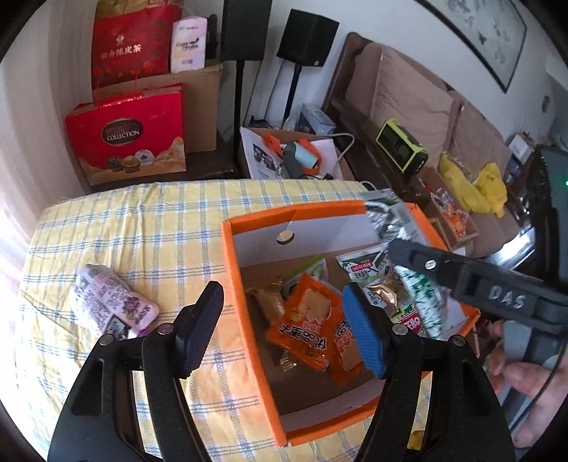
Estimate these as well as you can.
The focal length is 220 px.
Tell me the distance between the camera and the spot at pixel x=257, y=235. Give it in m. Return JSON. -> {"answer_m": 0.203}
From where the camera sits, does the gold-wrapped sweet near x=387, y=291 lie nearer than the yellow checked worktop near x=142, y=227? Return JSON. -> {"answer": true}
Depth order question: does the red gift box near x=128, y=139 come after the lime-green radio near x=401, y=149 going away from the camera? Return JSON. -> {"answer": false}
Is it the pale purple pouch near x=107, y=302 or the spot at pixel x=452, y=137 that's closer to the camera? Return JSON. -> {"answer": "pale purple pouch near x=107, y=302"}
distance camera the spot at pixel x=194, y=364
Give it in m. Return JSON. -> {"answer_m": 0.066}
So how far away from us is the spot at pixel x=278, y=363 in this picture? Give it in m. Return JSON. -> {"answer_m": 0.174}
How far back is the spot at pixel x=206, y=147 relative to the spot at pixel x=127, y=184, as seen by the camera? Give it in m. Return JSON. -> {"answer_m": 0.129}
I'd like the distance from the camera to the spot at pixel x=378, y=330. Give it in m. Return JSON. -> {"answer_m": 0.074}
